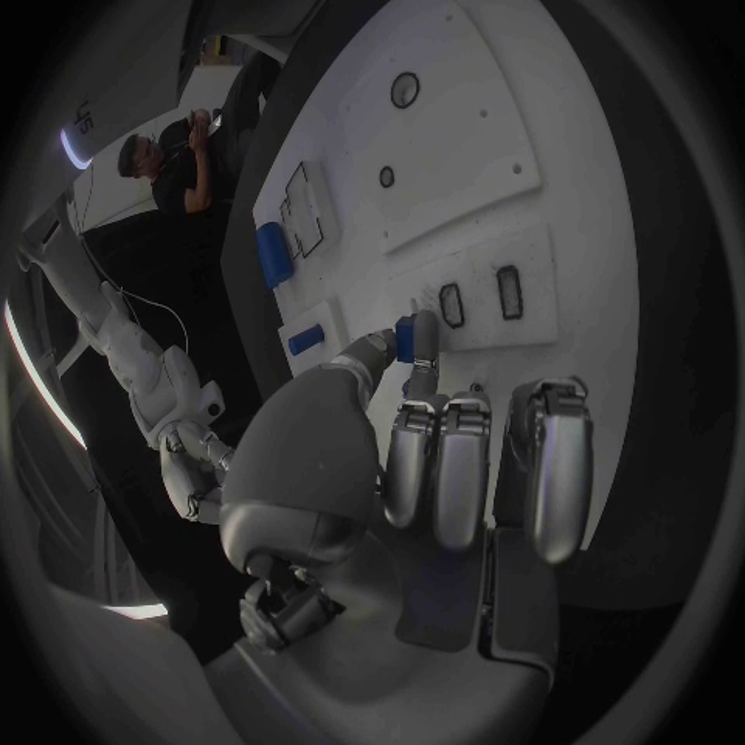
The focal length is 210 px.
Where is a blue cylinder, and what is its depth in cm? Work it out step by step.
Location: (275, 259)
Edge pixels: (264, 226), (281, 281)
Size in pixels = √((281 - 264)² + (281 - 226)²) = 58 px
Real size ≈ 6.2 cm
Distance = focal length × real size / size in pixels = 210 × 6.2 / 58 = 22.4 cm
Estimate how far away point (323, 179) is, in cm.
16.2
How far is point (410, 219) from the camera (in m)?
0.124
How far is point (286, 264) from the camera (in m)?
0.232
